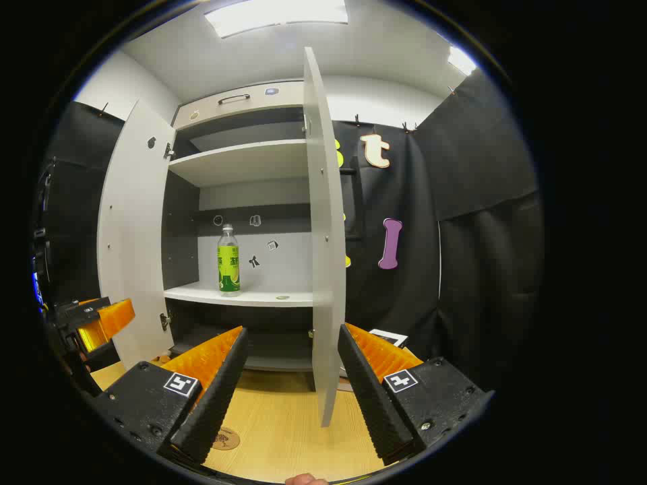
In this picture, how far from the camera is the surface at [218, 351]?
4 inches
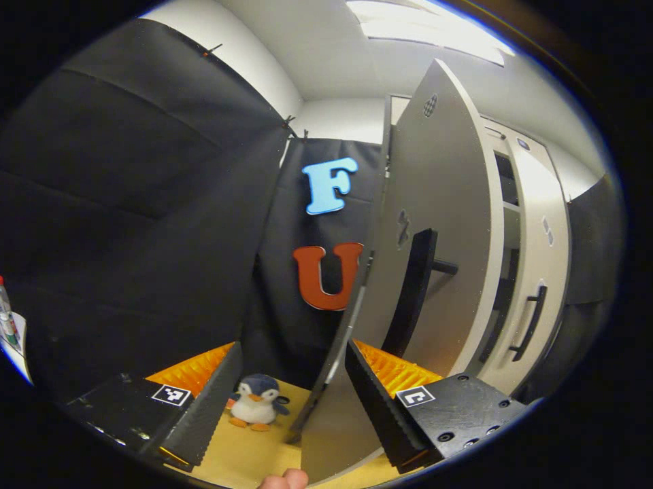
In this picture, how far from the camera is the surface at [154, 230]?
21 inches
